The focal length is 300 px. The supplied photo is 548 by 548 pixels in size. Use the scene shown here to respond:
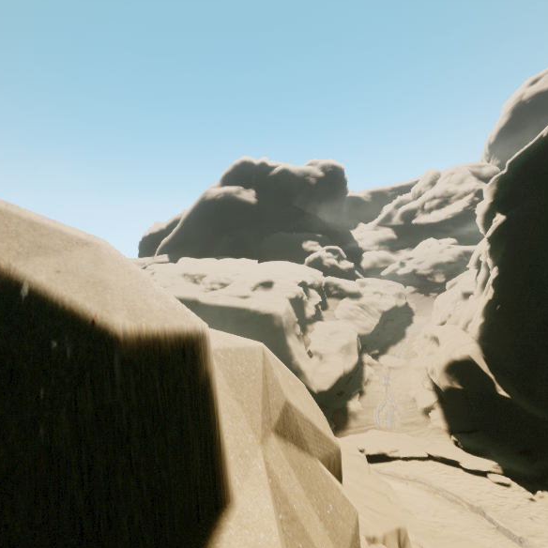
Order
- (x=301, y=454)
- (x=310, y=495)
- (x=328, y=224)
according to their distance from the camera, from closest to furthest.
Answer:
1. (x=310, y=495)
2. (x=301, y=454)
3. (x=328, y=224)

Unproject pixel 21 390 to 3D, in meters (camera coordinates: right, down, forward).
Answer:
(-0.47, 0.22, 0.56)

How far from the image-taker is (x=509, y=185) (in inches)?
791

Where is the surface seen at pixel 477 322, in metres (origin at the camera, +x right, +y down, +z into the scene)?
(14.35, 3.44, 21.18)

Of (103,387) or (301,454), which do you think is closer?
(103,387)

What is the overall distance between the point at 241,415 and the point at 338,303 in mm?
40253

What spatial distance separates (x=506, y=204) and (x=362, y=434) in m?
19.1

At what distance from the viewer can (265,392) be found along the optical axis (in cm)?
161

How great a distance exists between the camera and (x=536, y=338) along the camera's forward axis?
17517 mm

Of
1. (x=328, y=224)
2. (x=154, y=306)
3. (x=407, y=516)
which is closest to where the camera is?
(x=154, y=306)

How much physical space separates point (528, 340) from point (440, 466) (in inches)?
367

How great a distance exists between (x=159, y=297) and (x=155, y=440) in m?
0.34

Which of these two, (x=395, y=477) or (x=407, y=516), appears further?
(x=395, y=477)

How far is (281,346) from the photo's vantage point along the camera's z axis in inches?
1080

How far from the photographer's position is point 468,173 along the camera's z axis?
73.9 m

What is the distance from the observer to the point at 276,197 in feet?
251

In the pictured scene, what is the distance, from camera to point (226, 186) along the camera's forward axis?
72.5m

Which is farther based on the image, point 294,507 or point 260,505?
point 294,507

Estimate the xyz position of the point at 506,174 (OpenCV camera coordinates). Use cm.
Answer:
(1531, -657, 1996)

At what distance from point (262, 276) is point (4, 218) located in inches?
1376

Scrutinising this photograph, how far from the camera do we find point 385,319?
40271mm

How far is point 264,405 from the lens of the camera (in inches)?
59.5

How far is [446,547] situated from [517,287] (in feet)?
47.7
